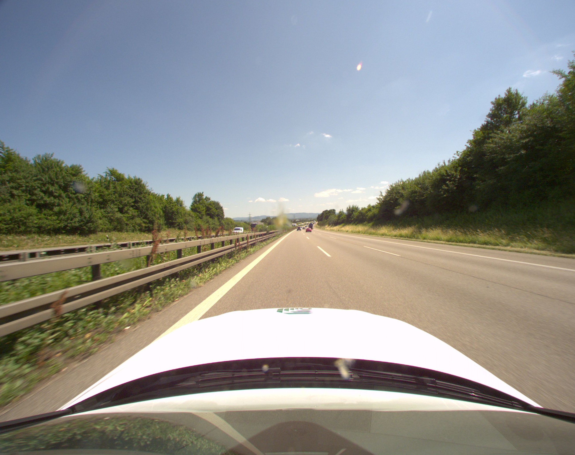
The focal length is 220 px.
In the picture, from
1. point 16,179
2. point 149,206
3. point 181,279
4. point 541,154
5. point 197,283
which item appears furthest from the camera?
point 149,206

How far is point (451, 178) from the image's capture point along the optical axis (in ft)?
90.7

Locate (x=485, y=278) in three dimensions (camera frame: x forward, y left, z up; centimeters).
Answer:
(622, -560, -150)

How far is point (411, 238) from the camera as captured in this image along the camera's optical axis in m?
27.7

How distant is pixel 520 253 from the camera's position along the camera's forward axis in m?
12.0

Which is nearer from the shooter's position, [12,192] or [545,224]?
[545,224]

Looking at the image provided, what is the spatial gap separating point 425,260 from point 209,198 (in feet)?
225

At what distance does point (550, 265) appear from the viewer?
8.11 metres

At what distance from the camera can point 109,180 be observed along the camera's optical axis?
33865mm

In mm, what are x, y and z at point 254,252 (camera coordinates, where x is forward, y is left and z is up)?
(13495, 2335, -1604)

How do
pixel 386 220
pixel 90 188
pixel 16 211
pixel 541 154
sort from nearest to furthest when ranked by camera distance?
pixel 541 154 → pixel 16 211 → pixel 90 188 → pixel 386 220

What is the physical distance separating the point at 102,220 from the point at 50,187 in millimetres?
7132

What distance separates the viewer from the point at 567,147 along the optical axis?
52.4 feet

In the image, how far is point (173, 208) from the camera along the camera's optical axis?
1829 inches

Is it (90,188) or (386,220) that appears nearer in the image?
(90,188)

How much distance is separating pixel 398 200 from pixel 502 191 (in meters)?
17.2

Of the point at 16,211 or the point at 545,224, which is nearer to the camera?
the point at 545,224

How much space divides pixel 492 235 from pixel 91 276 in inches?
958

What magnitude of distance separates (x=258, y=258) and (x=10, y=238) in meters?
25.7

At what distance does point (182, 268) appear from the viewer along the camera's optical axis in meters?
5.73

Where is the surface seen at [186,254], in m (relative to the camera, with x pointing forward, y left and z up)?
(7.59, 3.70, -0.98)

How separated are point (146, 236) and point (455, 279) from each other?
4264 centimetres

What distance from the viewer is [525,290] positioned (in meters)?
5.05
